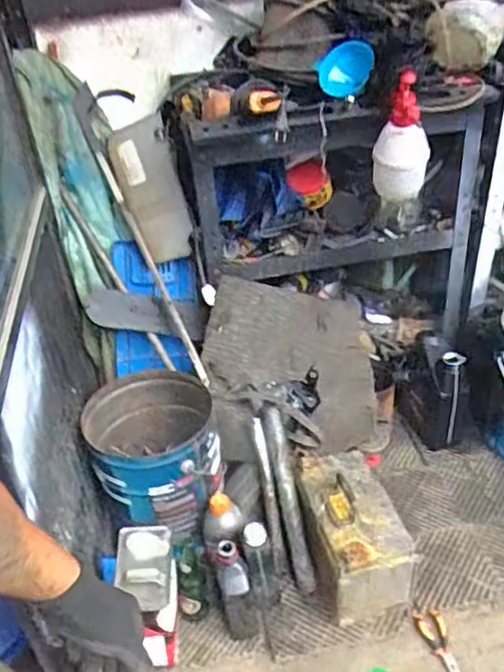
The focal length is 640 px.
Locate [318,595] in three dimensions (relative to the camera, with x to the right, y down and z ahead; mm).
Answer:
(141, 554, 1356)

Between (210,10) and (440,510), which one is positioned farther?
(440,510)

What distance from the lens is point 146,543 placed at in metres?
1.228

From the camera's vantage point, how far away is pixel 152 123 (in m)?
1.463

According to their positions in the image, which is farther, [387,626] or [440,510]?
[440,510]

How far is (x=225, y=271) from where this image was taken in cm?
146.4

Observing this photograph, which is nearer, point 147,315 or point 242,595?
point 242,595

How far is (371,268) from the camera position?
158.0 centimetres

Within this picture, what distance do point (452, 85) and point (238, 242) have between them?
0.566 metres

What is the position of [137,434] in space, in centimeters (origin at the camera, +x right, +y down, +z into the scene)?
(-26.6, 22.8, 147.9)

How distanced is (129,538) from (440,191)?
102.0 centimetres

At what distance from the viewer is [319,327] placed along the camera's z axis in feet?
5.487

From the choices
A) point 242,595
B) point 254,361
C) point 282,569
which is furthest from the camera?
point 254,361

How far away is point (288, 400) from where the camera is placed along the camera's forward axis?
1.496 metres

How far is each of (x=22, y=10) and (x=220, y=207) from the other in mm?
543

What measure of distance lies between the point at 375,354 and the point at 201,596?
0.804 metres

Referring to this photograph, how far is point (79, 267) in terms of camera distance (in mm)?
1419

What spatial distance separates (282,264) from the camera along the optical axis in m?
1.491

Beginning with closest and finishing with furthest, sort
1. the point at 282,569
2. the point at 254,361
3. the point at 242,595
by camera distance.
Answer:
the point at 242,595, the point at 282,569, the point at 254,361

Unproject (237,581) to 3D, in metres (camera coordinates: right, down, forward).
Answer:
(-0.028, 0.478, 1.241)

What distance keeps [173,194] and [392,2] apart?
1.934 feet

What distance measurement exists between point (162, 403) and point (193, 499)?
24.5cm

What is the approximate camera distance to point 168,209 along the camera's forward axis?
1.463m
